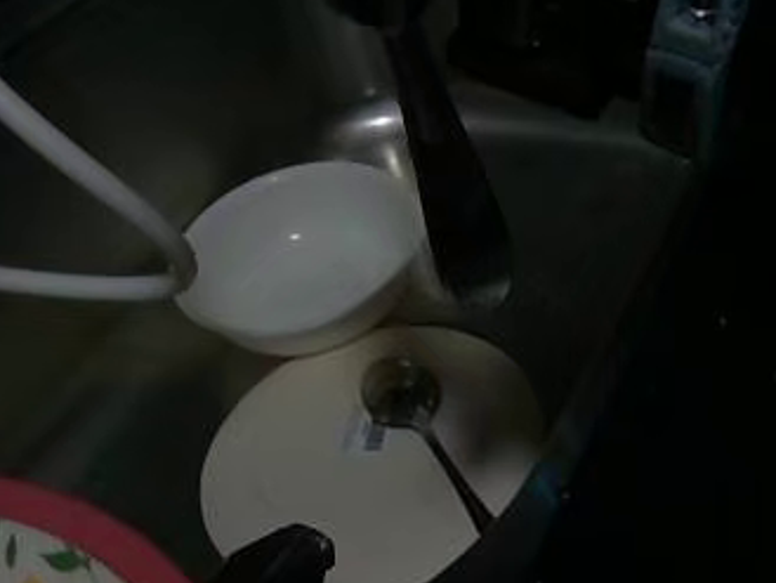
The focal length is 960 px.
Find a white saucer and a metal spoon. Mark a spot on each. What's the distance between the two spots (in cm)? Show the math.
White saucer: pixel (300, 456), depth ~ 49.7 cm
Metal spoon: pixel (399, 390), depth ~ 51.5 cm
Difference across the image ~ 6.0 cm
Depth difference = 51.5 - 49.7 = 1.8 cm
Distance = sqrt(difference across the image**2 + depth difference**2) = sqrt(6.0**2 + 1.8**2) = 6.3 cm
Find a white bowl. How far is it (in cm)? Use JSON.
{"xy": [305, 251], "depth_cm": 55.4}
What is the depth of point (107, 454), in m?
0.503
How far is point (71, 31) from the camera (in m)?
0.491
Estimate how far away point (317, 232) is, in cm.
56.5
